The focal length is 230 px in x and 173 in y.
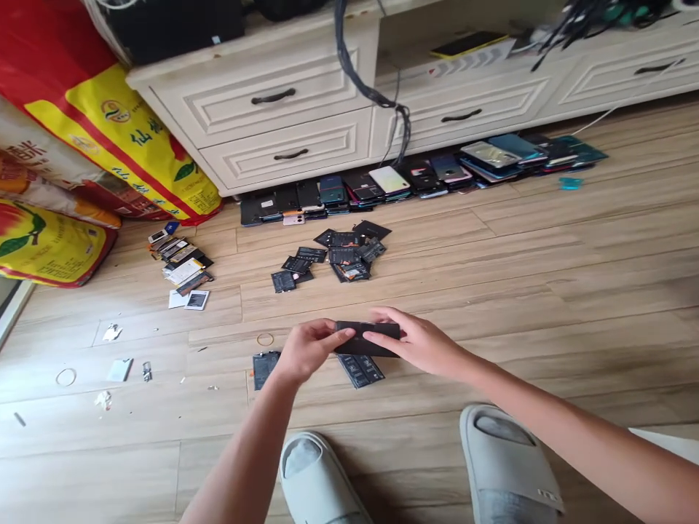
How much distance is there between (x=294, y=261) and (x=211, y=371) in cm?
43.6

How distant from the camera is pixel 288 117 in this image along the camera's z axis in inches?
22.39

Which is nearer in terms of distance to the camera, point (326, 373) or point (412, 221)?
point (326, 373)

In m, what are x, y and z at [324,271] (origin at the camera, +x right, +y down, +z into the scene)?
(-0.075, 0.034, 0.653)

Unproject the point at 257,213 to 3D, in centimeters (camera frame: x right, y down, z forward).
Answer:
(-31.5, -22.3, 72.6)

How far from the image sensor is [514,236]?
74.1cm

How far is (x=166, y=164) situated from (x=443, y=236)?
0.829m

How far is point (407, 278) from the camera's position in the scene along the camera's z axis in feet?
2.160

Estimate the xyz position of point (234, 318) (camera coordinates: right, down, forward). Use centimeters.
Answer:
(-32.2, 21.3, 58.3)

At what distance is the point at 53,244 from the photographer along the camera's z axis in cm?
50.4

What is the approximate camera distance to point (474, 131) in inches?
31.44

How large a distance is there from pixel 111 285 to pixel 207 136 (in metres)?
0.747

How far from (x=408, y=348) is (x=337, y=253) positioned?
0.382m

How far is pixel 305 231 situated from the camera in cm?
73.9

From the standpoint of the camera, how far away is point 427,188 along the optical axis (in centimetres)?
77.3

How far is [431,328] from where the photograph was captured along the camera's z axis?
1.141 feet

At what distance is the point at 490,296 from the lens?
2.093ft

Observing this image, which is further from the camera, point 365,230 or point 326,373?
point 365,230

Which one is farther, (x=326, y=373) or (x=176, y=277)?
(x=176, y=277)

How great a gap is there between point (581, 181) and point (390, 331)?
0.869 metres

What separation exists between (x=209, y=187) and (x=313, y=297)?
0.612 meters
